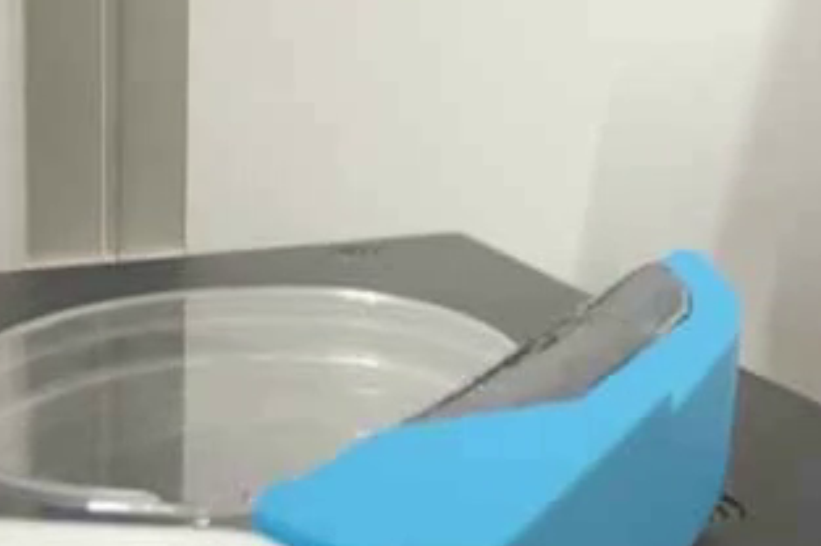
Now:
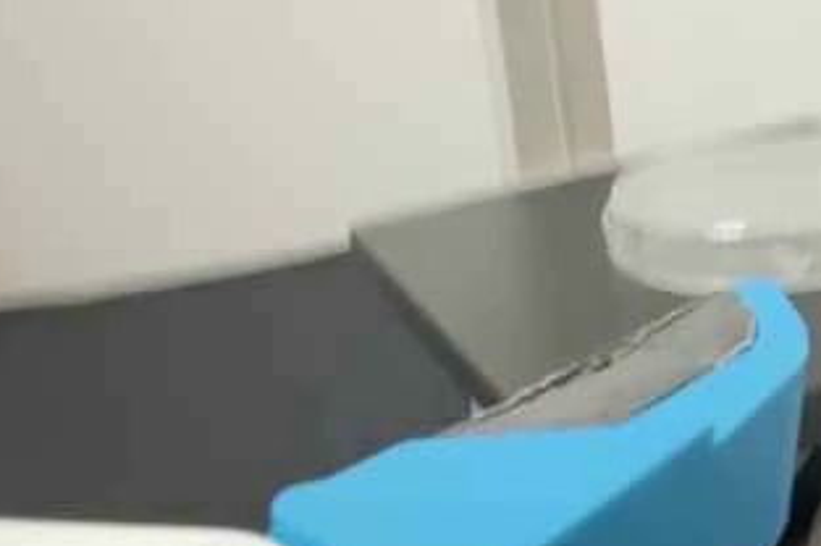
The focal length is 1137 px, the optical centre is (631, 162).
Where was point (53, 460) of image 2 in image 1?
out of view
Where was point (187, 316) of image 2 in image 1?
out of view
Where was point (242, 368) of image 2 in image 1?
out of view
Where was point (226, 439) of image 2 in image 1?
out of view
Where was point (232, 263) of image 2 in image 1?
out of view
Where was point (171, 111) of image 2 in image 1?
out of view
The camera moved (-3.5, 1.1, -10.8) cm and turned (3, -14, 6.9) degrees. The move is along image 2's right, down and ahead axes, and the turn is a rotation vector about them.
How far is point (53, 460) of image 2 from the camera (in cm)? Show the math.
Same point in image 1: out of view, so can't triangulate
Estimated depth: about 72.3 cm
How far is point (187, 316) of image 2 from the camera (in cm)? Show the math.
Same point in image 1: out of view, so can't triangulate
Estimated depth: about 93.8 cm
